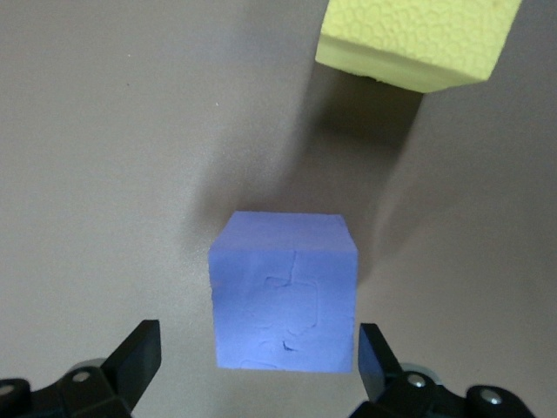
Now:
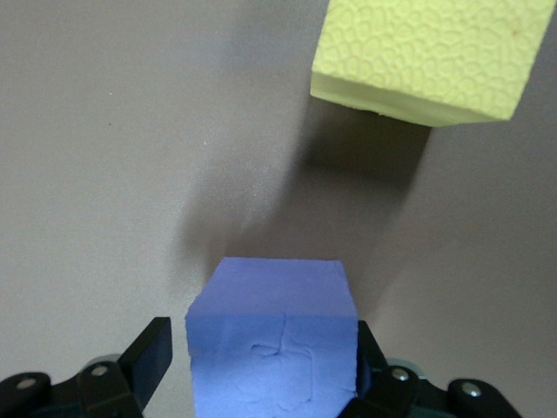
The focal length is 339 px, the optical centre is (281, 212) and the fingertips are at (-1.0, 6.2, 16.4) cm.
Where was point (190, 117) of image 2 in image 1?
[203, 79]
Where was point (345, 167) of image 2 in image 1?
[345, 130]
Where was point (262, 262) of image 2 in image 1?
[271, 215]
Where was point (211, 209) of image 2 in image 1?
[222, 166]
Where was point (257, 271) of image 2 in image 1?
[266, 221]
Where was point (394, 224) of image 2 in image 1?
[388, 182]
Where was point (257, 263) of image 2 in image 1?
[266, 216]
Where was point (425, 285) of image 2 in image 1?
[416, 238]
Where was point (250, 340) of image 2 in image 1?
[264, 273]
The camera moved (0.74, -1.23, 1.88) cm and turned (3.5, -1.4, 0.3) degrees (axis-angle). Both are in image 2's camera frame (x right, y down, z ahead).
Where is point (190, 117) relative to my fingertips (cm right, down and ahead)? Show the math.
Match in image 1: (203, 79)
Lens distortion: small
With the camera's turn undone = (203, 79) rotated by (-3.5, 1.4, -0.3) degrees = (213, 103)
Shift in x = 213 - 190 = 23 px
Pixels from centre = 213 - 281 = -68 px
Depth = (focal length * move right - pixels from centre * move ahead) / shift = (339 * 0.74 - (-68) * 1.88) / 23 = (250.86 - (-127.84)) / 23 = 378.7 / 23 = 16.5 cm
Right of the camera = (x - centre x) * depth / focal length = (190 - 281) * 16.5 / 339 = -4.4 cm
Down from the camera = (y - centre y) * depth / focal length = (117 - 212) * 16.5 / 339 = -4.6 cm
From the fingertips = (right, down, depth) - fingertips = (-4.4, -4.6, 16.5) - (-1.0, 6.2, 16.4) = (-3.4, -10.8, 0.1) cm
Between the fingers? no
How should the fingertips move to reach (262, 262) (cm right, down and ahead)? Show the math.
Match in image 1: (271, 215)
Lens distortion: small
With the camera's turn undone = (271, 215) rotated by (-3.5, 1.4, -0.3) degrees = (279, 236)
Shift in y = 236 - 262 = -26 px
Pixels from centre = 236 - 212 = 24 px
Depth = (focal length * move down - pixels from centre * move ahead) / shift = (339 * (-1.23) - 24 * 1.88) / (-26) = (-416.97 - 45.12) / (-26) = -462.09 / (-26) = 17.8 cm
Right of the camera = (x - centre x) * depth / focal length = (262 - 281) * 17.8 / 339 = -1.0 cm
Down from the camera = (y - centre y) * depth / focal length = (262 - 212) * 17.8 / 339 = 2.6 cm
From the fingertips = (right, down, depth) - fingertips = (-1.0, 2.6, 17.8) - (-1.0, 6.2, 16.4) = (0.0, -3.6, 1.4) cm
Between the fingers? no
